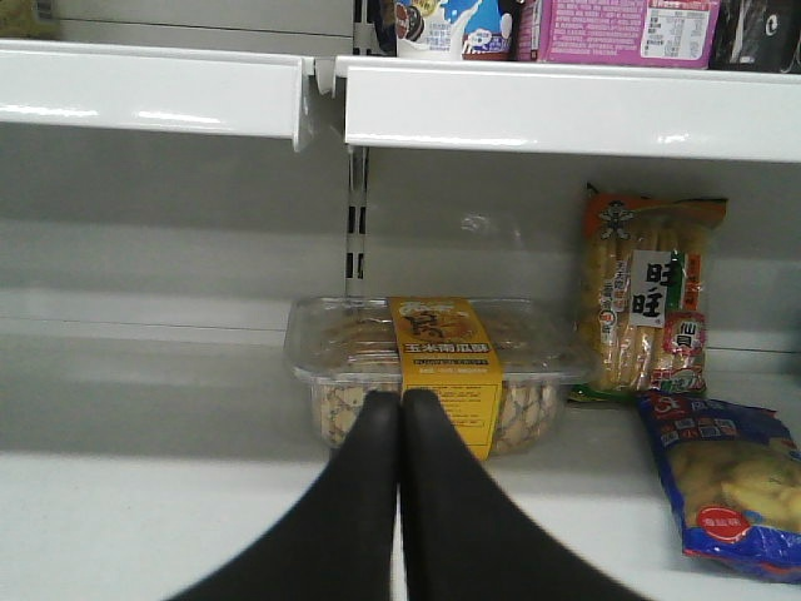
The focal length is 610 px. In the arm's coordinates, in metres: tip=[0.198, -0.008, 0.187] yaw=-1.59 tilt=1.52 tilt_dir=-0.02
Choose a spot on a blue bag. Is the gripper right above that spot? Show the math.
Blue bag: at (726, 482)
Spot straight below the gripper: below the picture
Error right in the picture: about 0.242 m
Error up in the picture: about 0.237 m
Picture right, in the arm's axes = (cos(yaw), sin(yaw)) = (cos(-1.59), sin(-1.59)) = (-0.019, -1.000)
Picture up, in the arm's axes = (-sin(yaw), cos(yaw)) = (1.000, -0.019)
Move = error right * picture right + error up * picture up = 0.242 * (-0.019, -1.000) + 0.237 * (1.000, -0.019) = (0.232, -0.247) m
New position = tip + move = (0.198, -0.008) + (0.232, -0.247) = (0.430, -0.255) m
Length of the move = sqrt(0.232^2 + (-0.247)^2) = 0.339 m
Lined up (within 0.02 m)? 0.339 >= 0.02, so no
